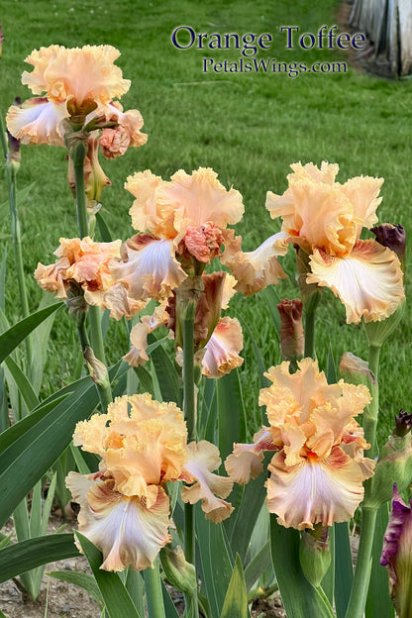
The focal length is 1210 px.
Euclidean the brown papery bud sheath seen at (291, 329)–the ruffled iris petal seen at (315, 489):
27 cm
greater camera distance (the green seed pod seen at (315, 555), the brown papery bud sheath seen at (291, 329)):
the brown papery bud sheath
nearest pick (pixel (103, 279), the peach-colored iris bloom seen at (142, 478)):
the peach-colored iris bloom seen at (142, 478)
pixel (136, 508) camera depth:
101 cm
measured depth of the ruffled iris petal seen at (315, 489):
100 cm
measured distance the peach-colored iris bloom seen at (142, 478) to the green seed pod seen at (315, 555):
17 cm
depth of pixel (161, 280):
106 cm
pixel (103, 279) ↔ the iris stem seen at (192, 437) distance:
18 cm
